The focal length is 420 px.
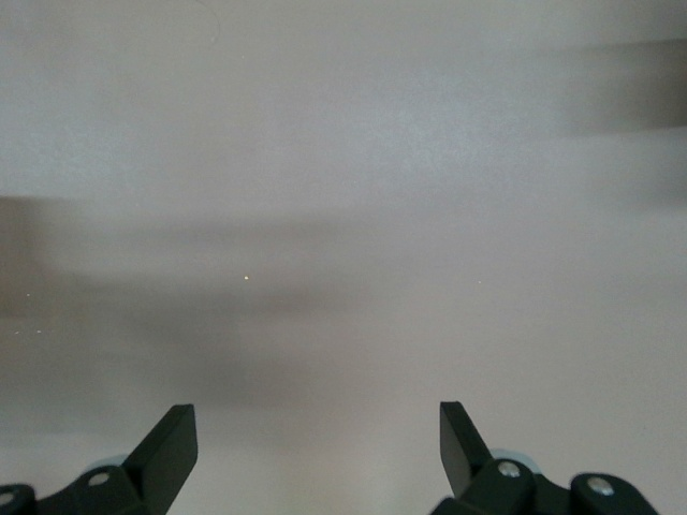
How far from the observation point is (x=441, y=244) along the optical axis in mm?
543

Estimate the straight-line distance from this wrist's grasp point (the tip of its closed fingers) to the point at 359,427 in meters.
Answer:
0.475

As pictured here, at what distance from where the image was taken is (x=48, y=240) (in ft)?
1.841

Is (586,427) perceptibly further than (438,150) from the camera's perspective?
Yes

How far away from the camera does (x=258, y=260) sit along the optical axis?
55.7 cm

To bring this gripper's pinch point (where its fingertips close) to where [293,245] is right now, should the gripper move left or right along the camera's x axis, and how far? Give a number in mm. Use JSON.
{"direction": "left", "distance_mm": 59}

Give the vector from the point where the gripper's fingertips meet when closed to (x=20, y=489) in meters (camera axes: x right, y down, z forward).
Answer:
(-0.066, -0.005, -0.066)

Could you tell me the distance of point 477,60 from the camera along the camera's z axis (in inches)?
19.62

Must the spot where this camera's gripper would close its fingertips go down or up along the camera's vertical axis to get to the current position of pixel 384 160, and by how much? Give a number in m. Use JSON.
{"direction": "up", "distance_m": 0.185}

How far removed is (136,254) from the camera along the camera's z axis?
1.841ft

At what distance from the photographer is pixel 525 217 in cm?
53.3

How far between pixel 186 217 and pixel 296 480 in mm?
419

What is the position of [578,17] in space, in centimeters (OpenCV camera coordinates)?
(27.3, -28.5, 48.5)

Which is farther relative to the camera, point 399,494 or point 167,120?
point 399,494

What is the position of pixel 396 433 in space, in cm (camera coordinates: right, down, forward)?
(7.3, 25.4, 60.0)

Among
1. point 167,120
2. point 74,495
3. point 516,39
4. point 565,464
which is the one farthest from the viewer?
point 565,464

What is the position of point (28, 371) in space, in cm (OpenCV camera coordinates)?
(-46.5, 16.5, 60.1)

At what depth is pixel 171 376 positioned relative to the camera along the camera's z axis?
1.952ft

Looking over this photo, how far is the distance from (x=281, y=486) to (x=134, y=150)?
524 mm

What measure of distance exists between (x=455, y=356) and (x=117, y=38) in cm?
59.9

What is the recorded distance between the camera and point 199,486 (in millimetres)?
630

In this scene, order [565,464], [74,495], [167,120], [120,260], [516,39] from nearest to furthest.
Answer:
[74,495] → [516,39] → [167,120] → [120,260] → [565,464]

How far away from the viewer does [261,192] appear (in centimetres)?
53.9

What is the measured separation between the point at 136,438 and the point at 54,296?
23.9 cm

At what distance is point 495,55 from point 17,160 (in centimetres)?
62.4

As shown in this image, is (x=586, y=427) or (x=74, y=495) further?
(x=586, y=427)

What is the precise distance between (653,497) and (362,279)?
538 mm
